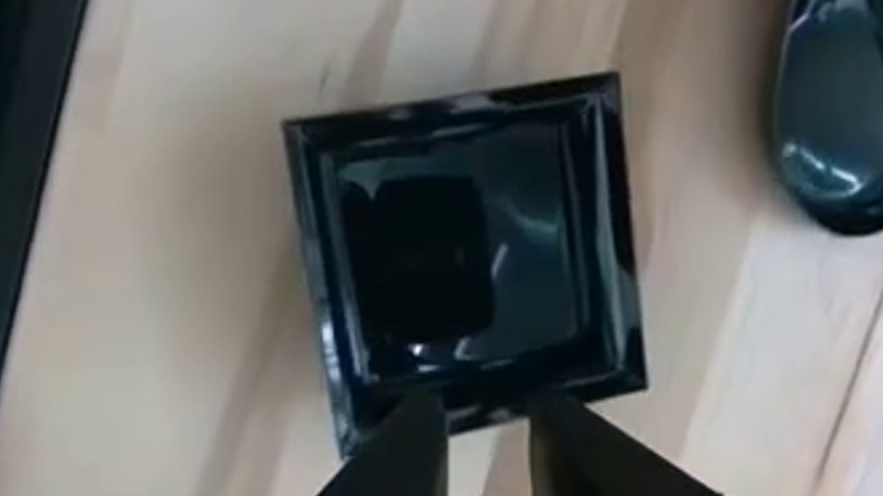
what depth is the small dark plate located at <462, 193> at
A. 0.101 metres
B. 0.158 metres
B.
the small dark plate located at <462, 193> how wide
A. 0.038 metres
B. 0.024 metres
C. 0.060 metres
C.
